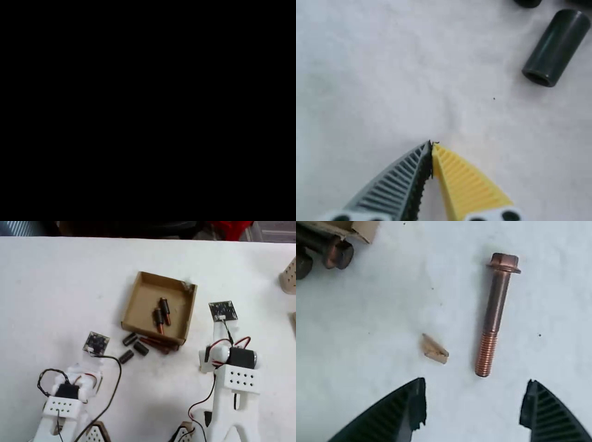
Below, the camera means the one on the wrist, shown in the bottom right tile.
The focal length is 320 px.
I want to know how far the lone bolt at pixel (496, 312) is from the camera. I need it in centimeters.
18.8 centimeters.
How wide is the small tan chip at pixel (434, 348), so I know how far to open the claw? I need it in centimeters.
1.1 centimeters.
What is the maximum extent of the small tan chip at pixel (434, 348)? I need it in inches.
0.8 inches.
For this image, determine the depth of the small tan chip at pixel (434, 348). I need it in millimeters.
198 millimeters.
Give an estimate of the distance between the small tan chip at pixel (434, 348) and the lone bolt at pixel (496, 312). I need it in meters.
0.045 meters.
